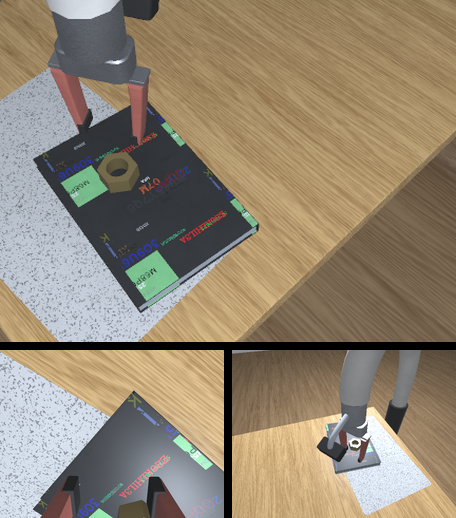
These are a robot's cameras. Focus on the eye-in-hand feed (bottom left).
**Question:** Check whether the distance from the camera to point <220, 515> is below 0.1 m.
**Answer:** no

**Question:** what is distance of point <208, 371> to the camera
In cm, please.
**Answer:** approx. 13 cm

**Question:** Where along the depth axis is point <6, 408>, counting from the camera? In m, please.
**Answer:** approx. 0.15 m

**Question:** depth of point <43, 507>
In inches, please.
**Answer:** approx. 6 in

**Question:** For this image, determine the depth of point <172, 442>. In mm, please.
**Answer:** approx. 129 mm

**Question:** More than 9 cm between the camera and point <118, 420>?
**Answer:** yes

